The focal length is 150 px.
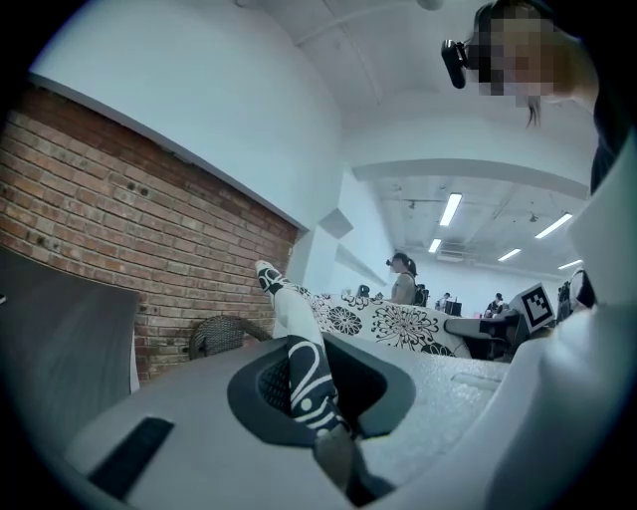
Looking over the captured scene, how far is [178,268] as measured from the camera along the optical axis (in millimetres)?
374

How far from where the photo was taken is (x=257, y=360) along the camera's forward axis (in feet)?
0.201

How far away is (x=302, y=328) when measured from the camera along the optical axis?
8.0 centimetres

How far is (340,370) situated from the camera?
0.071 metres

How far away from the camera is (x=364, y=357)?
0.063 metres

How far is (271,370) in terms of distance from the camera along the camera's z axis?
58 mm

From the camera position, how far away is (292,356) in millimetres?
68
